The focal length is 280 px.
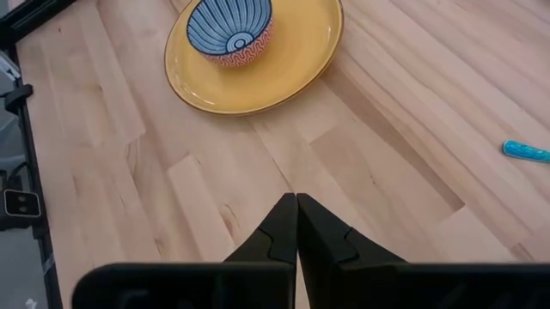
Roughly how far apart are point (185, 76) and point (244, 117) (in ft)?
0.38

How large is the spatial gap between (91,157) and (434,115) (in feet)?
1.57

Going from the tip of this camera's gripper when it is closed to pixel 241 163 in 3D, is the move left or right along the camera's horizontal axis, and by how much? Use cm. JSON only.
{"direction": "left", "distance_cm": 5.1}

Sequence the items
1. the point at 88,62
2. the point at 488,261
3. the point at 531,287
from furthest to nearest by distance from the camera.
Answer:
the point at 88,62 > the point at 488,261 > the point at 531,287

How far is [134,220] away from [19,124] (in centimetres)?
33.2

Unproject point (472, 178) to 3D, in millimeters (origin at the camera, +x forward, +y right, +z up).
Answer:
(286, 208, -22)

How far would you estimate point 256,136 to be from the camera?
0.36m

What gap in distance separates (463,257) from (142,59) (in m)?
0.52

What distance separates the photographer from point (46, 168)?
43.8 cm

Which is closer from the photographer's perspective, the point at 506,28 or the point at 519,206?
the point at 519,206

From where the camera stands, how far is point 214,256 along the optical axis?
32.4 centimetres

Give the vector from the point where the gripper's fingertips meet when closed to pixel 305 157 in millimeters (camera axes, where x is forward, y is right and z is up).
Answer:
(229, 29, 17)

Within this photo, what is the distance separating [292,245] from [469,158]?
30.7cm

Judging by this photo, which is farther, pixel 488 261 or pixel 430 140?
pixel 430 140

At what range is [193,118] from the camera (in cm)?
40.0

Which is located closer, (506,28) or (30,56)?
(506,28)

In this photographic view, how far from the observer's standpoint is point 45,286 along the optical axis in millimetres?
365

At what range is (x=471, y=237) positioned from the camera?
0.882 feet

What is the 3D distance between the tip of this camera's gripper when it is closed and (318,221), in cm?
2.9

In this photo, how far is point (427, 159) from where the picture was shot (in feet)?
1.00

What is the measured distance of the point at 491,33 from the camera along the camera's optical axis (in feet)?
1.10

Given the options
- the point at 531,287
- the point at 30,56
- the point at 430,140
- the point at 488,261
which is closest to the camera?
the point at 531,287

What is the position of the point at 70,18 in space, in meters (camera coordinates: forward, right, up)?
(0.565, -0.416, 0.284)

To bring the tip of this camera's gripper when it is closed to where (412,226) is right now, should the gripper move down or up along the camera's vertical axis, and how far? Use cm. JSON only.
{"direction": "down", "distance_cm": 5.3}

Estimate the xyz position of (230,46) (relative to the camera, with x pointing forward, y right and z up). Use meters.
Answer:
(0.399, -0.061, 0.158)

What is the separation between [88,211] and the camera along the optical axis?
38.9 centimetres

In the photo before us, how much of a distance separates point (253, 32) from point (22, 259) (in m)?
0.46
